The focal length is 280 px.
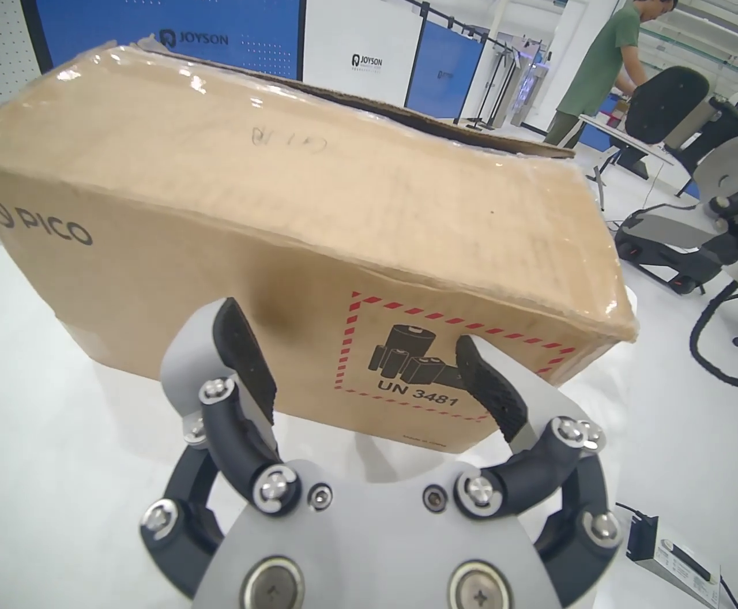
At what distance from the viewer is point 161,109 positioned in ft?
0.403

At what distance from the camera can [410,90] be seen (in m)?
2.783

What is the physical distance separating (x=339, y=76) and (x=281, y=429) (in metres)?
2.794

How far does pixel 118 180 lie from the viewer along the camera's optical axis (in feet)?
0.318

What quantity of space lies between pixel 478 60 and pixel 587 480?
4510mm

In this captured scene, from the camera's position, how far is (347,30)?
1.981 meters

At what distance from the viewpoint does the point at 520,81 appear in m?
3.837

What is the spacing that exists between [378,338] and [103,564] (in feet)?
0.657

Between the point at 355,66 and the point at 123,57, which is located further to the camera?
the point at 355,66

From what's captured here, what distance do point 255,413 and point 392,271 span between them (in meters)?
0.065

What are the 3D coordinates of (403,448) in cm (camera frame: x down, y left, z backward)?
(11.0, -2.3, -20.9)

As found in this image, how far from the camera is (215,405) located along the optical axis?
0.248 feet

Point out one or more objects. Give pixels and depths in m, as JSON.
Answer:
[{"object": "red-dashed battery label", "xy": [428, 357], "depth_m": 0.129}]

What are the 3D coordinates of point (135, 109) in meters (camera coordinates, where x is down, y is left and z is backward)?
(-0.092, 0.112, -0.120)

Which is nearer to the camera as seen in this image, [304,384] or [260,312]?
[260,312]

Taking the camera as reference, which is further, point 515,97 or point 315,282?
point 515,97

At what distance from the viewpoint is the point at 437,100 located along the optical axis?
3.160 meters

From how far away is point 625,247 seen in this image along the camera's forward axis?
2.013m
